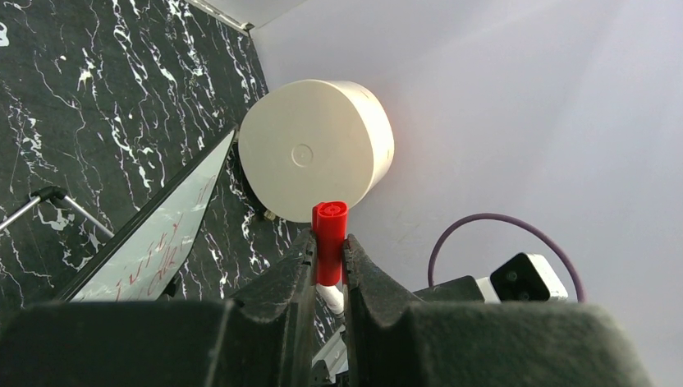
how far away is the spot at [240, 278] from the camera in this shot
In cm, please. Roughly 54.6 cm from the viewpoint.
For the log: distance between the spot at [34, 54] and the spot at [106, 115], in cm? It's about 8.5 cm.
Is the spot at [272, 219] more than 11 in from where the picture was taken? Yes.
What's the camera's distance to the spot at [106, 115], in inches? 16.5 in.
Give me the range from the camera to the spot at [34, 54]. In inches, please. It's about 14.4 in away.
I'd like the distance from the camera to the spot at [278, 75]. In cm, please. I'd say 87.3 cm.
